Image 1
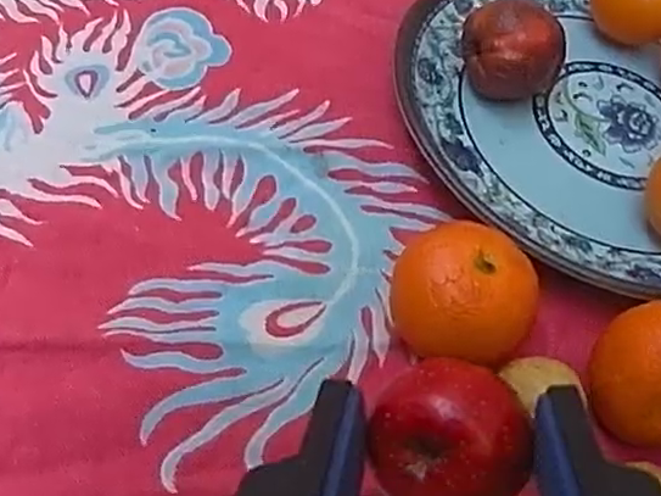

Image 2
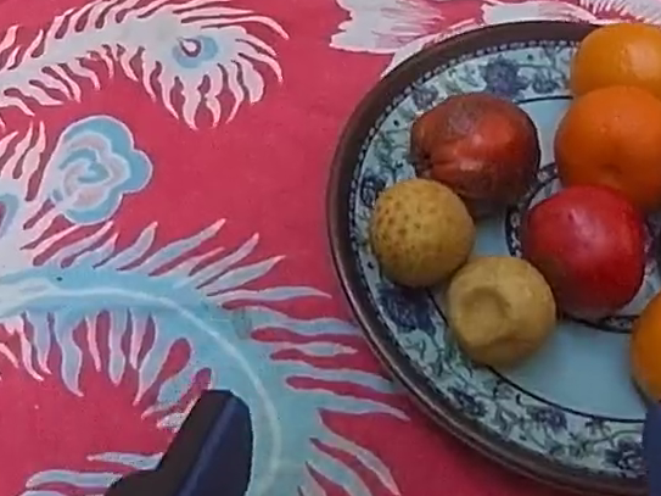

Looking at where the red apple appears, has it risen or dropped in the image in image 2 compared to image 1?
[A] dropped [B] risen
[B] risen
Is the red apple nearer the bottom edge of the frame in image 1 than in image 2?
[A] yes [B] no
[A] yes
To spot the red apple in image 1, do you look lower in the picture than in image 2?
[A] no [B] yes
[B] yes
